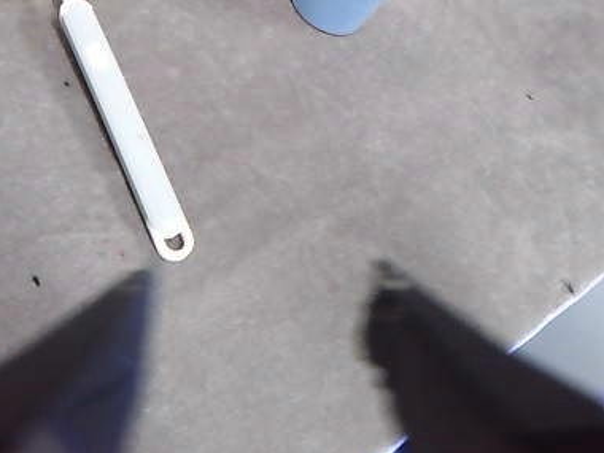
Q1. Gripper needs to go left or right to reach the brush? Tell me briefly.
A1. Left!

Q2. how far in front of the tool tip is the brush, along the approach
[inches] Tell me briefly.
A2. About 10.2 inches.

